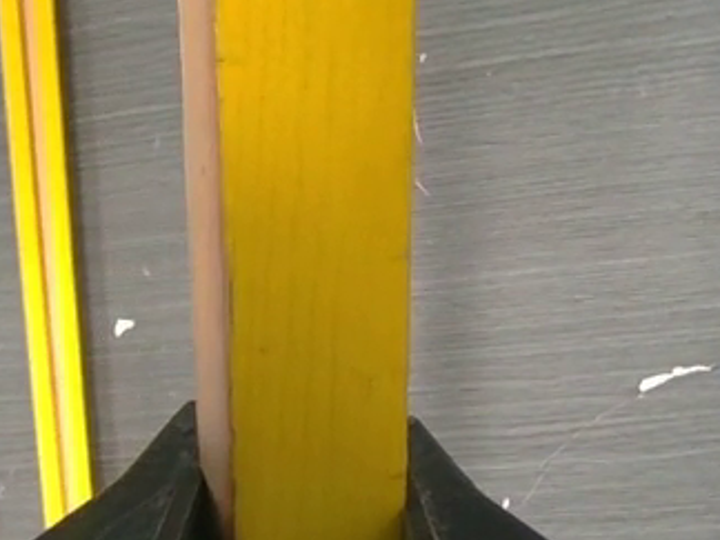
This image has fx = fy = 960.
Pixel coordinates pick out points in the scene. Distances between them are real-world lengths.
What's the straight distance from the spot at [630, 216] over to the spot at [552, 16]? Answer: around 8.4 cm
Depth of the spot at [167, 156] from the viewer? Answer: around 39.8 cm
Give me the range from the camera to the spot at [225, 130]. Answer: around 8.7 cm
